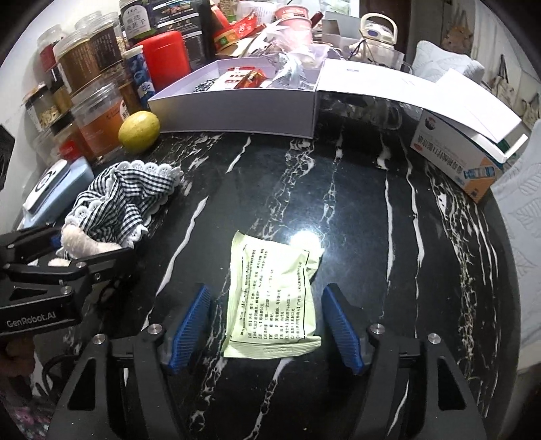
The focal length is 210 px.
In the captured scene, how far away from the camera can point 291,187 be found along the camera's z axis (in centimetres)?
17.4

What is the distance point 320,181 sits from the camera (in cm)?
17.6

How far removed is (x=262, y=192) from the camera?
0.566 feet

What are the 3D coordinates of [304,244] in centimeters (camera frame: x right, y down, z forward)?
(2.7, 0.9, 14.4)

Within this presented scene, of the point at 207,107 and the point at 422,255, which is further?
the point at 207,107

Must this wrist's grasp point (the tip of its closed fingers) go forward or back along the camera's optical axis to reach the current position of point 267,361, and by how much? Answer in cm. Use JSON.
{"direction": "back", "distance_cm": 2.6}

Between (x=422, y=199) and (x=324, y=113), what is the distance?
0.177 metres

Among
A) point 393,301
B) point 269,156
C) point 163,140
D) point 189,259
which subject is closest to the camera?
point 393,301

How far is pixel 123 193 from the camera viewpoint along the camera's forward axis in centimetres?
13.1

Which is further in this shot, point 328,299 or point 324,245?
point 324,245

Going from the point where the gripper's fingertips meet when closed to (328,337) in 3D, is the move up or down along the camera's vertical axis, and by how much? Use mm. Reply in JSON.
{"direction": "down", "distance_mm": 27}

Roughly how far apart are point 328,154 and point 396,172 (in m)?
0.075

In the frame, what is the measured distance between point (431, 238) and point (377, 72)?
243 mm

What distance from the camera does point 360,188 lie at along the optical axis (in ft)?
0.556

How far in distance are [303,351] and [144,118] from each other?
0.287m

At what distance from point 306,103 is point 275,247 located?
14.9cm

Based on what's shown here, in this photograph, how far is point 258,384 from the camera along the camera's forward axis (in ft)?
0.314

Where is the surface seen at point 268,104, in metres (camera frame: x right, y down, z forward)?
(0.003, -0.131, 0.189)

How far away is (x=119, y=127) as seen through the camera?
0.217 metres

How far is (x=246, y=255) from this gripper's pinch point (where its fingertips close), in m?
0.025

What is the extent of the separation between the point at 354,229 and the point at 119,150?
32.2cm

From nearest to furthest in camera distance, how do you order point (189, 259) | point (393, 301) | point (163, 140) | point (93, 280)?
point (93, 280) → point (393, 301) → point (189, 259) → point (163, 140)

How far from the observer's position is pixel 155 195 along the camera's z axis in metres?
0.155

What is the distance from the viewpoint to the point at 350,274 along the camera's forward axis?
129 millimetres

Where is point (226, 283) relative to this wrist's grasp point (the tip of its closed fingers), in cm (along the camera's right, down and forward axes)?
(-2.7, -0.2, 0.2)

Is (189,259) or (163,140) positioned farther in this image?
(163,140)

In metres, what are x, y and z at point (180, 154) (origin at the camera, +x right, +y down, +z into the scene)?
(-0.100, -0.089, 0.217)
